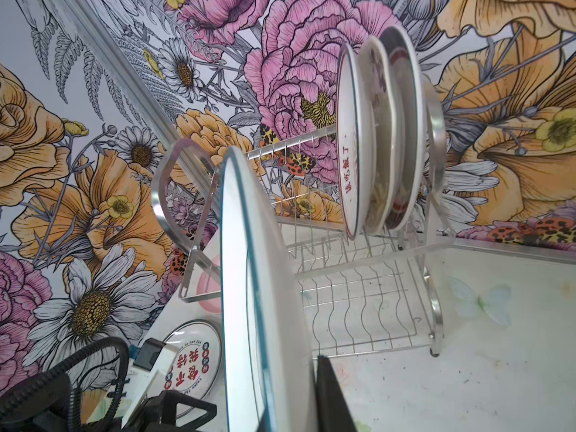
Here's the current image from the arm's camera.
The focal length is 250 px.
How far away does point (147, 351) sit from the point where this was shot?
Roughly 33.6 centimeters.
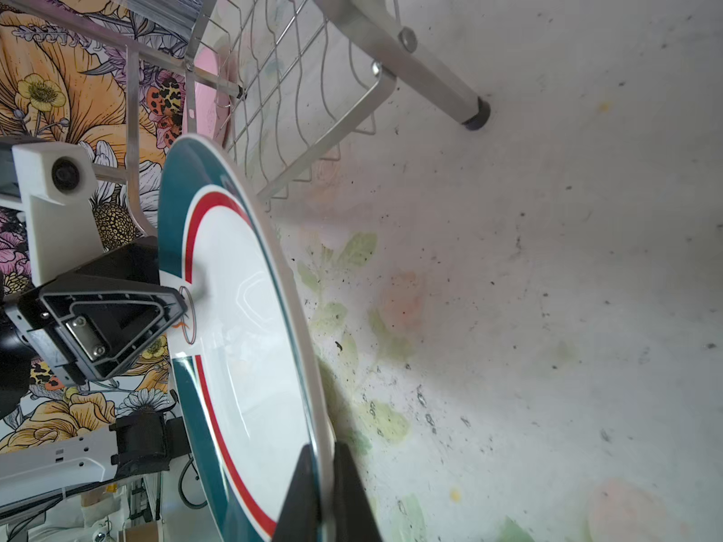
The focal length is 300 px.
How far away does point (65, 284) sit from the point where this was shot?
Roughly 15.9 centimeters.
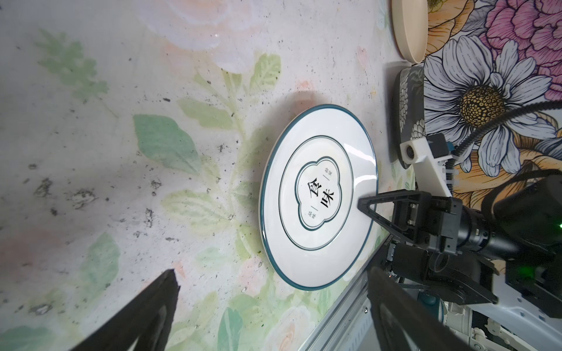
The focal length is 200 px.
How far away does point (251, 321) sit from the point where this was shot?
Roughly 19.7 centimeters.
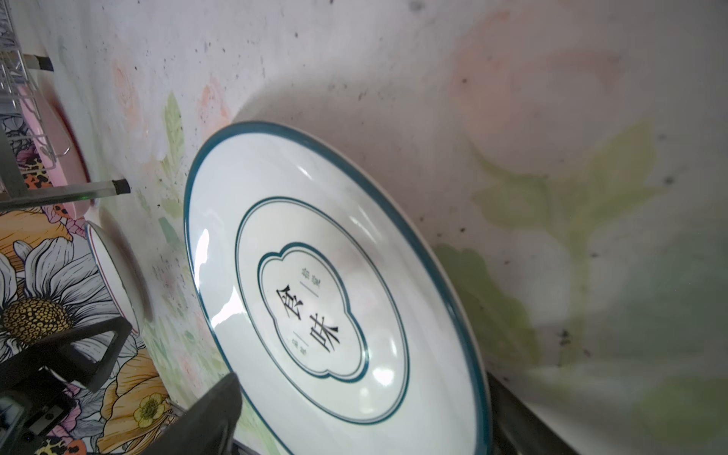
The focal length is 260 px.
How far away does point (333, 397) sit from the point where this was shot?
Roughly 15.0 centimeters.
